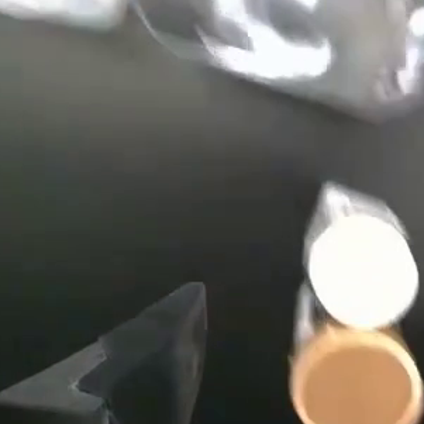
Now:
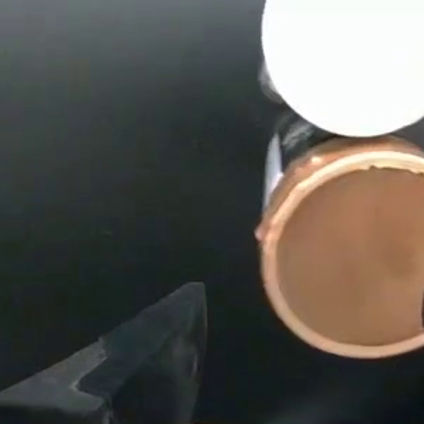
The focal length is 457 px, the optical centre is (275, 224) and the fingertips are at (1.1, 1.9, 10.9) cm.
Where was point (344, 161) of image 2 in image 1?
[348, 342]
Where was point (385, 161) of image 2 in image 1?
[369, 343]
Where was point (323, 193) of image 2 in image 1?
[336, 357]
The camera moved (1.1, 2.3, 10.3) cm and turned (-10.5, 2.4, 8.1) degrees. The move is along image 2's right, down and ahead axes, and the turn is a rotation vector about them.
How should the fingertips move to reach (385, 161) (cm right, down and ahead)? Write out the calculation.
In image 1: (369, 343)
Lens distortion: small
Corrected for the turn = (369, 343) rotated by (10.5, -2.4, -8.1) degrees = (356, 244)
Disparity in y = 244 − 161 = 83 px
Pixels from centre = 244 − 224 = 20 px
Depth = (focal length × move down − pixels from centre × move ahead) ÷ disparity = (457 × 2.3 − 20 × 10.3) ÷ 83 = (1051.1 − 206) ÷ 83 = 845.1 ÷ 83 = 10.2 cm
Right of the camera = (x − centre x) × depth ÷ focal length = (385 − 275) × 10.2 ÷ 457 = 2.5 cm
Down from the camera = (y − centre y) × depth ÷ focal length = (161 − 224) × 10.2 ÷ 457 = -1.4 cm
Offset = (right, down, depth) − fingertips = (2.5, -1.4, 10.2) − (1.1, 1.9, 10.9) = (1.4, -3.3, -0.7) cm
Would closing now pinch that exact spot? no
